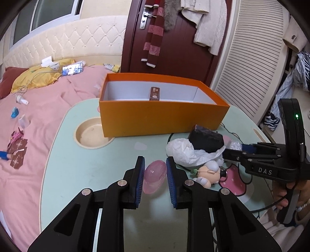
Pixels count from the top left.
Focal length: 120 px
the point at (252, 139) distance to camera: 26.1 centimeters
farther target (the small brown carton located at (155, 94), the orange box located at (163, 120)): the small brown carton
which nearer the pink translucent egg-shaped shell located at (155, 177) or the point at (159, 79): the pink translucent egg-shaped shell located at (155, 177)
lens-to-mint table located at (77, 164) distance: 13.8 centimeters
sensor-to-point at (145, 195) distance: 12.9 centimeters
